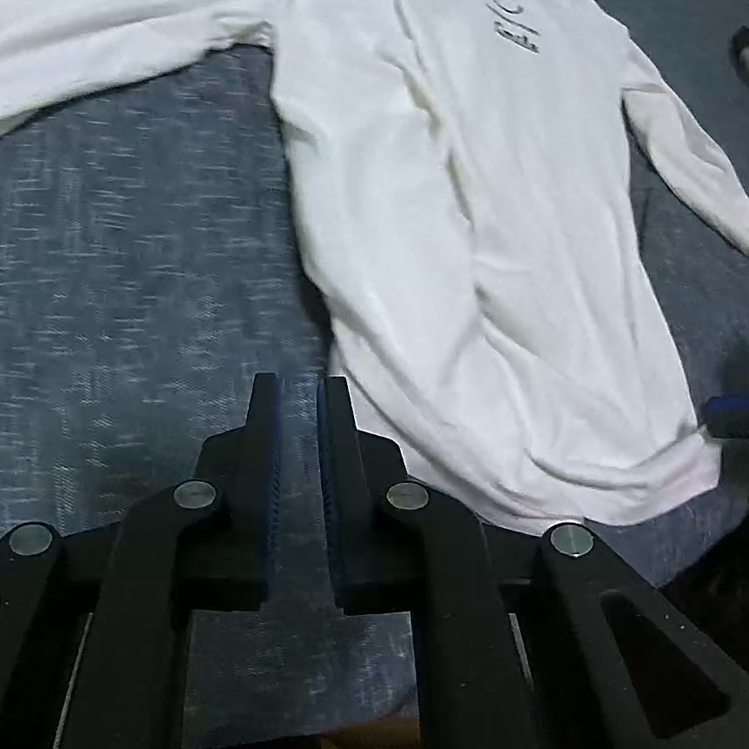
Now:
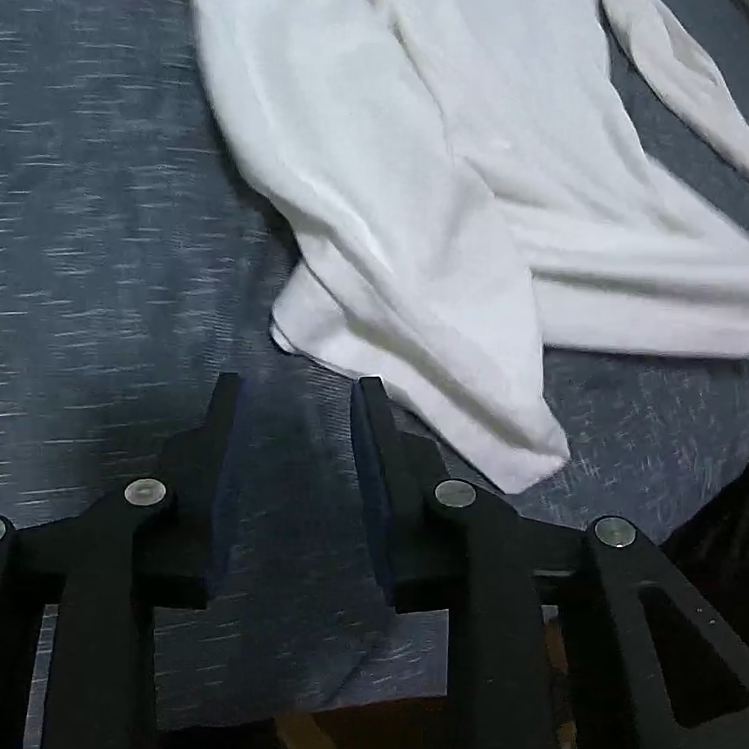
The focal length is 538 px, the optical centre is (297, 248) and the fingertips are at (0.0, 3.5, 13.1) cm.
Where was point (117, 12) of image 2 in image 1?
[223, 137]
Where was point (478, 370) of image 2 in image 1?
[484, 458]
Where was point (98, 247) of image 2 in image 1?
[222, 347]
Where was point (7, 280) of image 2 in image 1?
[147, 373]
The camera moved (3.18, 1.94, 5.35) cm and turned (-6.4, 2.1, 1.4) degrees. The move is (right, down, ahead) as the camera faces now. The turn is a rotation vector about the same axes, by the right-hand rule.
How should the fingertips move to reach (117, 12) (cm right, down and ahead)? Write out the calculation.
Match in image 1: (223, 137)
Lens distortion: too large to triangulate
Estimated depth ~ 22.6 cm
Right of the camera ~ -8.5 cm
Down from the camera ~ -11.2 cm
From the fingertips = (right, down, depth) - fingertips = (-8.5, -11.2, 22.6) - (0.0, 3.5, 13.1) = (-8.5, -14.7, 9.5) cm
Would closing now pinch that exact spot? no
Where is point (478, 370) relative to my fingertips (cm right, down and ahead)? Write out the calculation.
Match in image 1: (484, 458)
Lens distortion: too large to triangulate
Estimated depth ~ 19.7 cm
Right of the camera ~ 7.1 cm
Down from the camera ~ 4.7 cm
From the fingertips = (right, down, depth) - fingertips = (7.1, 4.7, 19.7) - (0.0, 3.5, 13.1) = (7.1, 1.2, 6.6) cm
Would closing now pinch that exact spot? no
